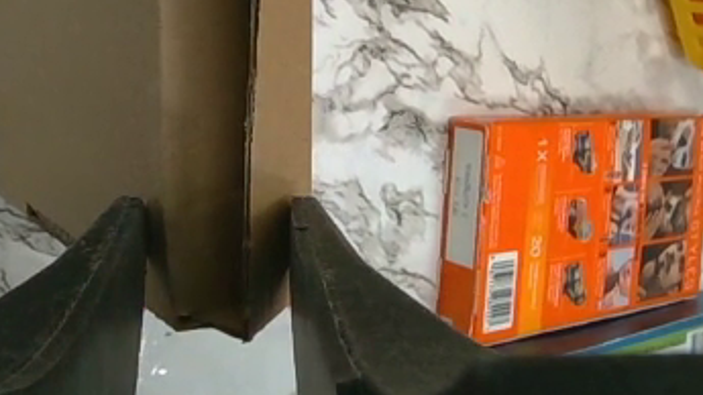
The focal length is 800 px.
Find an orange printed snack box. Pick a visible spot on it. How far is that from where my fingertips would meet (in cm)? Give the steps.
Where the fingertips would meet: pixel (217, 220), depth: about 14.9 cm
Orange printed snack box: pixel (573, 212), depth: about 37.0 cm
Ahead = object depth - fingertip depth = 37.0 - 14.9 = 22.1 cm
Right of the fingertips: about 15.6 cm
Down from the fingertips: about 2.6 cm
Distance = sqrt(ahead^2 + right^2 + down^2) = sqrt(22.1^2 + 15.6^2 + 2.6^2) = 27.2 cm
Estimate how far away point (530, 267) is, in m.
0.358
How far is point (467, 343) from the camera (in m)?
0.082
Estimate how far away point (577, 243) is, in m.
0.374
